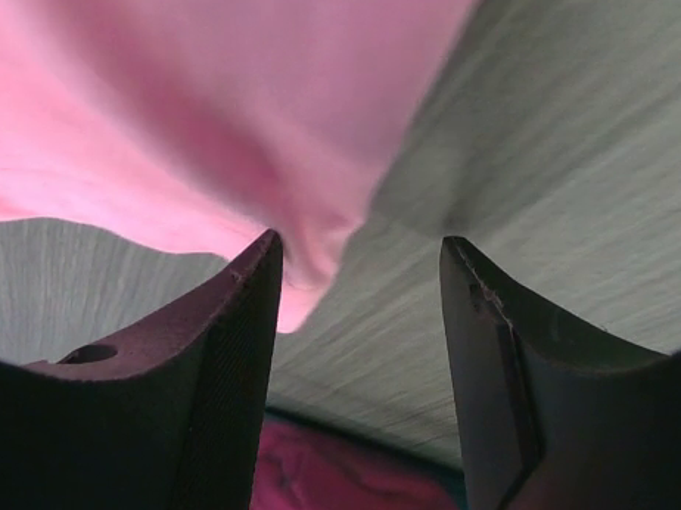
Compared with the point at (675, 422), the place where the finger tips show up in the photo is higher.
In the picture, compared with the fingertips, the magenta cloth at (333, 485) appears lower.
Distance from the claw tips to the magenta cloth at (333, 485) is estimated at 8.0 inches.
